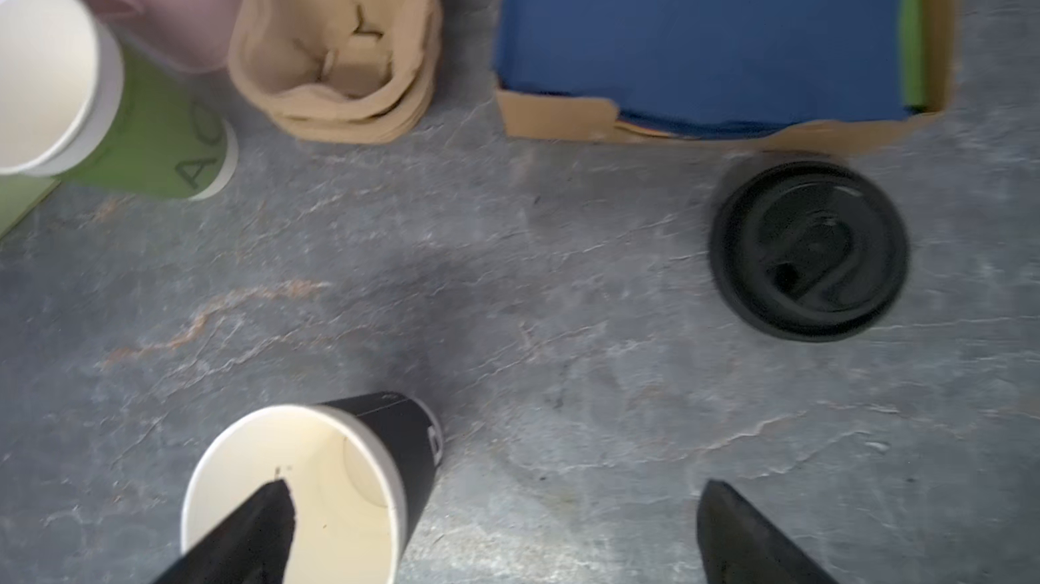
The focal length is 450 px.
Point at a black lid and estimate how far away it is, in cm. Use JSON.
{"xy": [808, 240], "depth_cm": 22.7}
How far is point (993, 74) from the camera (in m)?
0.249
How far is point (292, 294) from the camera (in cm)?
29.7
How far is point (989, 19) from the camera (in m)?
0.253
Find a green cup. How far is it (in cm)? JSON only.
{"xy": [58, 104], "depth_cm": 21.4}
